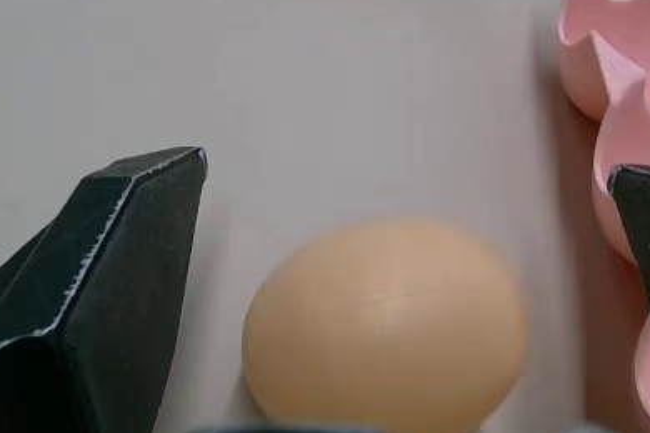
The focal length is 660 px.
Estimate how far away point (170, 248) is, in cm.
8.6
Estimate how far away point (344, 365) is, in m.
0.099
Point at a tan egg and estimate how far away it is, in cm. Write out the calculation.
Pixel: (390, 328)
Edge pixels: (256, 297), (523, 362)
Span in the image = sqrt((523 - 256)^2 + (362 - 297)^2) = 275 px
Real span: about 4.7 cm
Depth = focal length * real span / span in the image = 660 * 4.7 / 275 = 11.3 cm
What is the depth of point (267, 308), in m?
0.109
